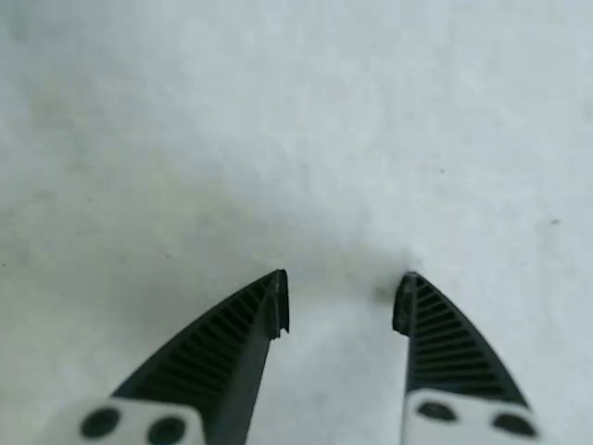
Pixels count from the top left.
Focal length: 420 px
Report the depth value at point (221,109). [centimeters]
Looks like 10.7 centimeters.
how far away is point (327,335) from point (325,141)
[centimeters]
Straight line: 5.8 centimeters.
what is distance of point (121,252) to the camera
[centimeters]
Depth: 12.1 centimeters.
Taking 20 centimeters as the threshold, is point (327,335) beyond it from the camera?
no
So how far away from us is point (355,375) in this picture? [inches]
It's about 5.1 inches away.
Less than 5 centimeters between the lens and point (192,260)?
no
